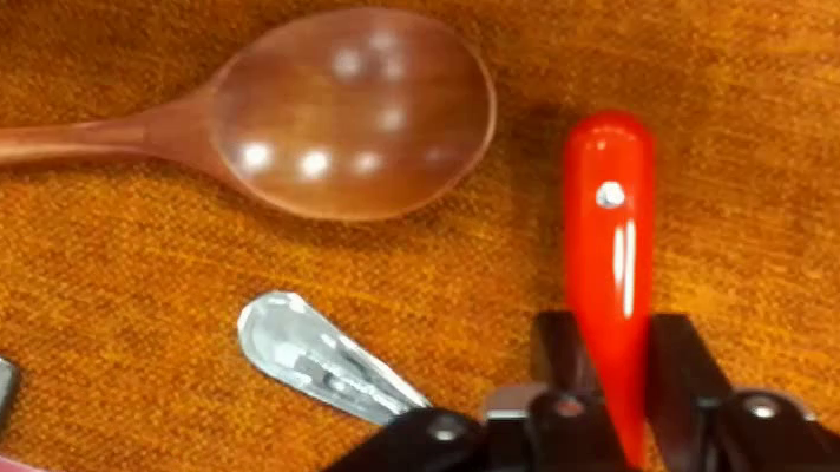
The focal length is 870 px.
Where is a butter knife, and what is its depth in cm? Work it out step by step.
Pixel: (608, 216)
Endpoints: (565, 289), (651, 289)
Span in pixels = 651 - 565 = 86 px
Physical span ~ 1.6 cm
Depth = focal length * physical span / span in pixels = 870 * 1.6 / 86 = 16.2 cm
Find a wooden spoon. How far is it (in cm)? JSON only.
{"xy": [355, 113], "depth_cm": 16.1}
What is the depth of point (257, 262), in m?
0.180
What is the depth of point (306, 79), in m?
0.162
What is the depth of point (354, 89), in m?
0.161
